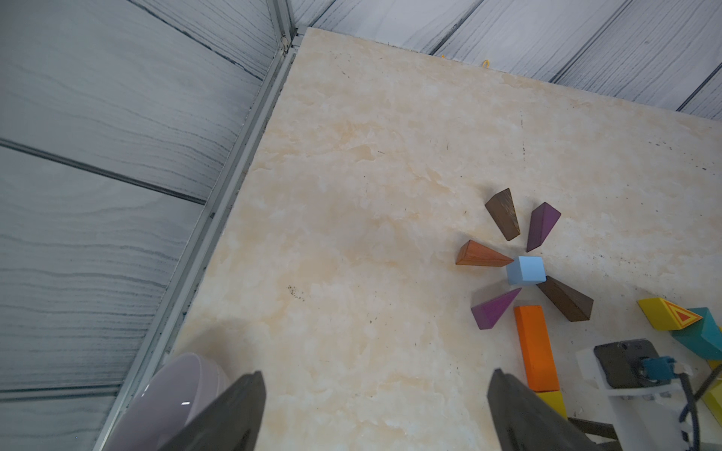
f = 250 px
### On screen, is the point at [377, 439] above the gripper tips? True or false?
false

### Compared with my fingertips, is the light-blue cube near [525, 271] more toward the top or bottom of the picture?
top

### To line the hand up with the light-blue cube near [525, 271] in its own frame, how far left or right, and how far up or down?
right 7.4 inches and down 3.3 inches

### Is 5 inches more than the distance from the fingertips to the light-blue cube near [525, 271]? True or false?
false

